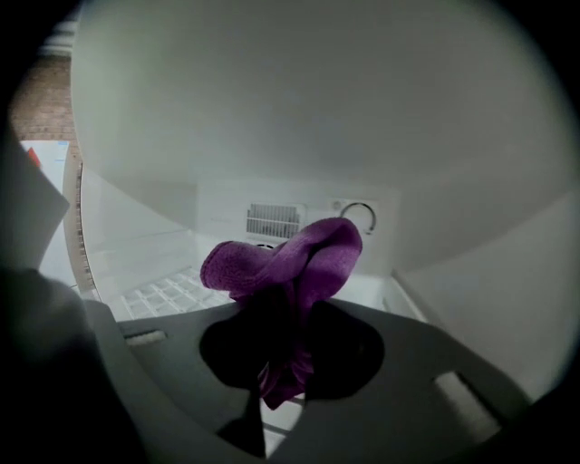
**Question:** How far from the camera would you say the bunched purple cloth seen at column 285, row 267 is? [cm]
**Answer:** 8.4

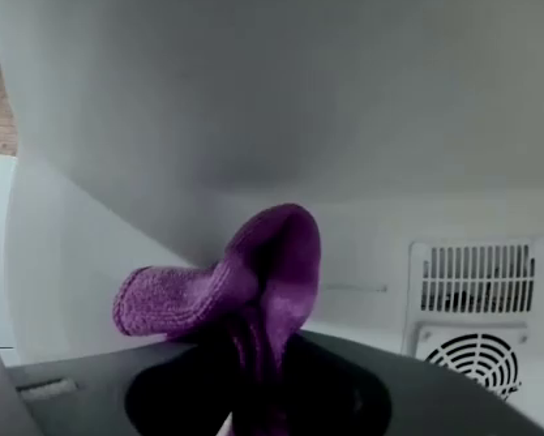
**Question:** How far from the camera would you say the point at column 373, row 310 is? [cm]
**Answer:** 12.7

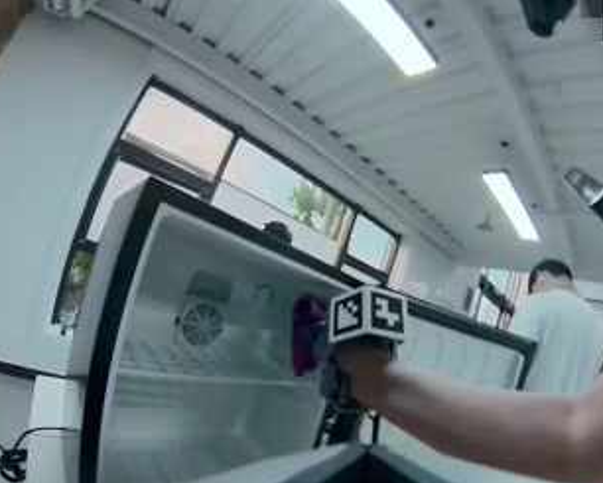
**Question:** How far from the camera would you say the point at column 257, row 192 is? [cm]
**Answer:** 295.7

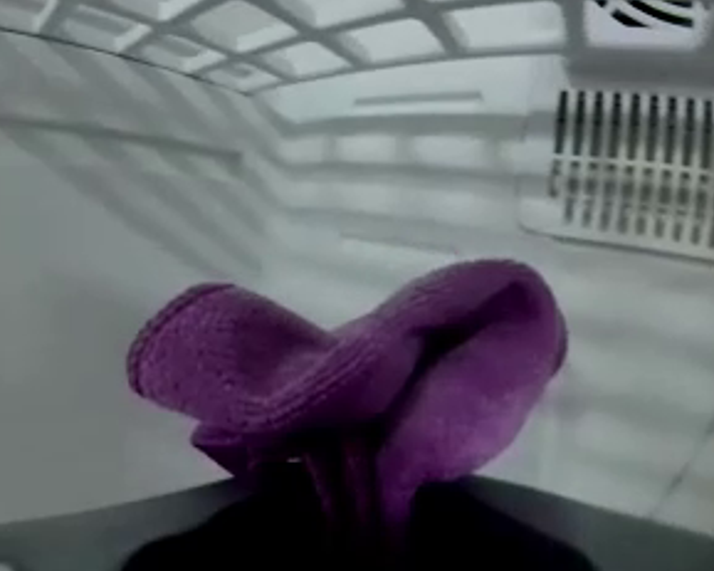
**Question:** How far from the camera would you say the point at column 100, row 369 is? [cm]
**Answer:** 12.8

